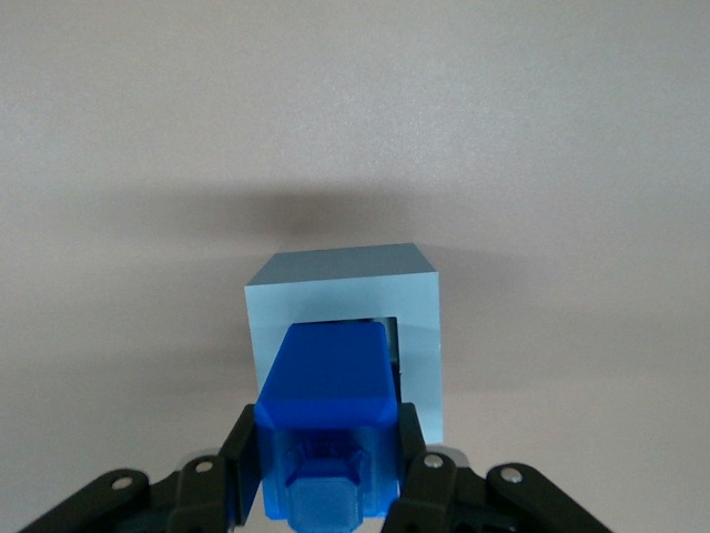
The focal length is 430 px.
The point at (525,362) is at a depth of 29.7 cm.
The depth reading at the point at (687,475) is 32.1 cm.
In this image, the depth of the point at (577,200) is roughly 27.4 cm.
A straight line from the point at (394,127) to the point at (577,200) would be 12.7 cm long.
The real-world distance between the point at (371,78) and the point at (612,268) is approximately 20.1 cm.
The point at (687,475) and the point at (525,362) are 16.3 cm apart.
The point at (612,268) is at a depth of 28.4 cm.
